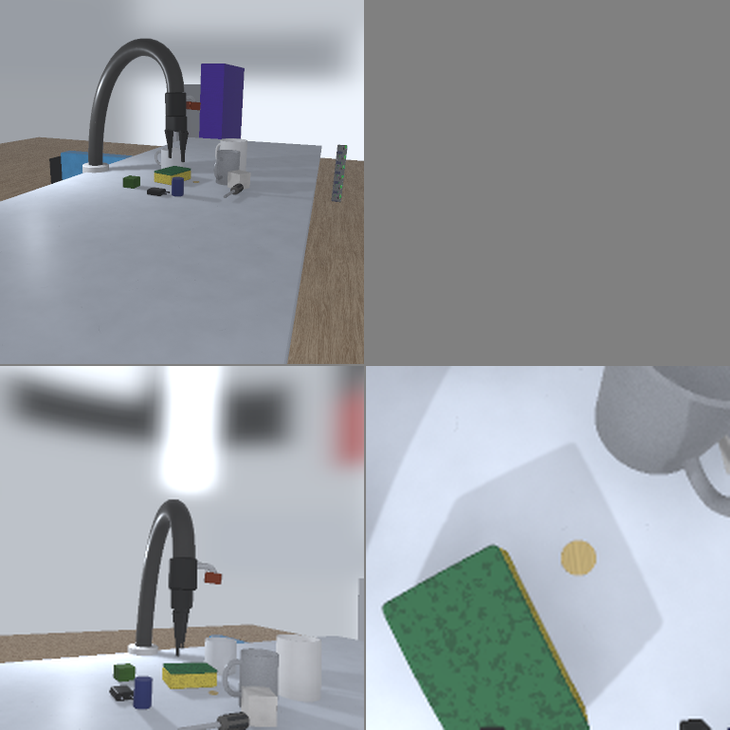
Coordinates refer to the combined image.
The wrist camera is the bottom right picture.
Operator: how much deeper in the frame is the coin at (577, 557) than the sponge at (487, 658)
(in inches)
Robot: 1.4 inches
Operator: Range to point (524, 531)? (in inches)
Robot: 8.6 inches
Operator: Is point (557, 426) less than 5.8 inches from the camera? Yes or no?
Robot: no
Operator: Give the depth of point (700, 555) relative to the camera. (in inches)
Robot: 8.5 inches
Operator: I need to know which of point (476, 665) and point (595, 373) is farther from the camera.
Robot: point (595, 373)
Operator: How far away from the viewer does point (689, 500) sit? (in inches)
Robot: 8.6 inches
